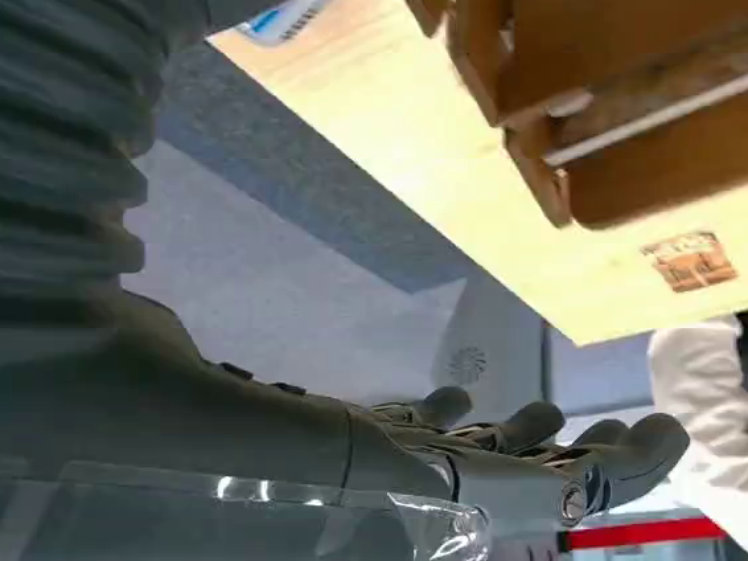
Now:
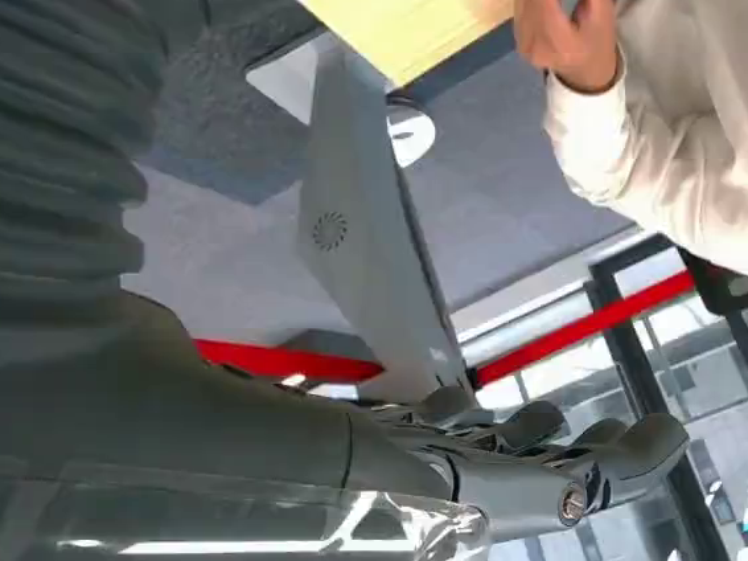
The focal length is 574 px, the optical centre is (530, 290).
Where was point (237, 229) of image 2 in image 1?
[386, 309]
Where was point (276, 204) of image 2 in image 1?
[428, 297]
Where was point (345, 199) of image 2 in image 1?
[490, 338]
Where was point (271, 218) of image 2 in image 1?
[418, 307]
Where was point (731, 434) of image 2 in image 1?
out of view
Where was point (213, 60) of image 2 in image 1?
hidden
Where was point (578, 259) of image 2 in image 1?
hidden
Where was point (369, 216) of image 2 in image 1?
[508, 362]
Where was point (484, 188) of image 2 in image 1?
hidden
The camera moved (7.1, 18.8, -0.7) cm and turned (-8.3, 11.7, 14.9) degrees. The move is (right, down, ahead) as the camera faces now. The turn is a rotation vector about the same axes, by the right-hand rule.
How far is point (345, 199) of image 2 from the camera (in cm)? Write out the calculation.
Same point in image 1: (490, 338)
Lens distortion: small
Without the rotation = (490, 338) rotated by (8.3, -11.7, -14.9) degrees = (374, 280)
Disparity in y = 280 - 199 = 81 px
Pixels from centre = 280 - 290 = -10 px
Depth = (focal length * move down - pixels from centre * move ahead) / disparity = (574 * 18.8 - (-10) * (-0.7)) / 81 = (10791.2 - 7) / 81 = 10784.2 / 81 = 133.1 cm
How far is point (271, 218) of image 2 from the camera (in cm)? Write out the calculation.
Same point in image 1: (418, 307)
Lens distortion: small
Without the rotation = (418, 307) rotated by (8.3, -11.7, -14.9) degrees = (288, 269)
Disparity in y = 269 - 218 = 51 px
Pixels from centre = 269 - 290 = -21 px
Depth = (focal length * move down - pixels from centre * move ahead) / disparity = (574 * 18.8 - (-21) * (-0.7)) / 51 = (10791.2 - 14.7) / 51 = 10776.5 / 51 = 211.3 cm
